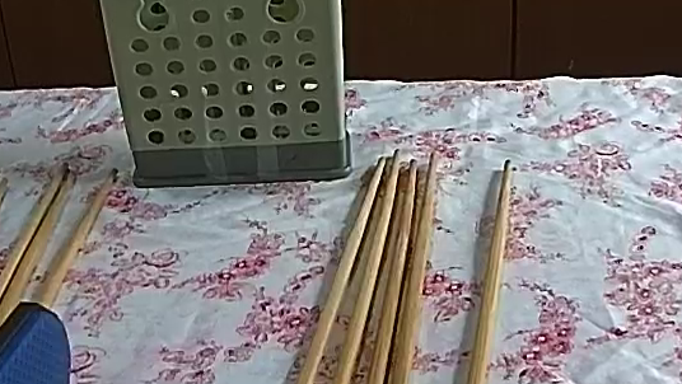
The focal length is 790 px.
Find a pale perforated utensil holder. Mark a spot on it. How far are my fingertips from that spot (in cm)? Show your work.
Where the fingertips would meet: pixel (403, 296), depth ~ 12.9 cm
Pale perforated utensil holder: pixel (224, 26), depth ~ 39.8 cm
Ahead = object depth - fingertip depth = 39.8 - 12.9 = 26.9 cm
Right of the fingertips ~ -9.0 cm
Down from the fingertips ~ -6.4 cm
Distance = sqrt(ahead**2 + right**2 + down**2) = sqrt(26.9**2 + (-9.0)**2 + (-6.4)**2) = 29.1 cm
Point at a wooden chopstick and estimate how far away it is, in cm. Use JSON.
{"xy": [494, 272], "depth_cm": 34.8}
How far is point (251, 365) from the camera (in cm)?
30.4
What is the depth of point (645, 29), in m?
1.612
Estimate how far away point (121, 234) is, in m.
0.391
